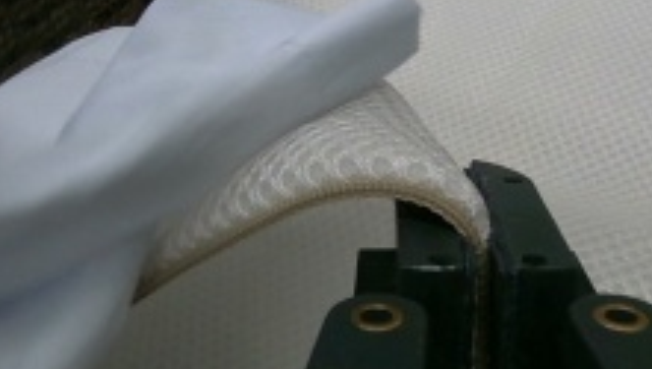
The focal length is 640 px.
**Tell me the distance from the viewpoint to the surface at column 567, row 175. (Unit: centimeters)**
19.1

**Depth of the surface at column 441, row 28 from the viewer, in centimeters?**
25.3

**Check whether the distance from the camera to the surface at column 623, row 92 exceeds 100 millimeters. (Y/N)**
Y

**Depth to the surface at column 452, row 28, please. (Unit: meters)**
0.251

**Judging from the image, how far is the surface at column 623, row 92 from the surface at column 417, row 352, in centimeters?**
17.6

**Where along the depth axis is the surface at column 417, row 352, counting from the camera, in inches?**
2.6

